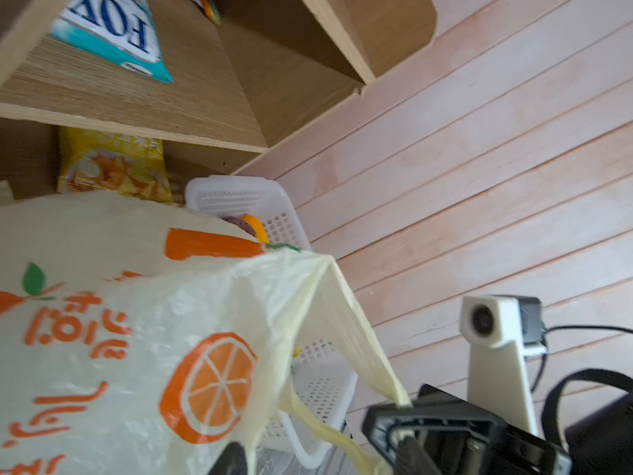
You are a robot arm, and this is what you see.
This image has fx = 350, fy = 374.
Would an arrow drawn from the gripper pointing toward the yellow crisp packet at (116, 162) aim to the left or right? left
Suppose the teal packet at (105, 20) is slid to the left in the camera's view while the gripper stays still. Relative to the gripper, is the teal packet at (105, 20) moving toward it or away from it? away from it
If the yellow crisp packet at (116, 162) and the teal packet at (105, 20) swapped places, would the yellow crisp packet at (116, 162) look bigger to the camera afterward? yes
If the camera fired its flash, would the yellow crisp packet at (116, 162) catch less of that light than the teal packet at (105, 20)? yes
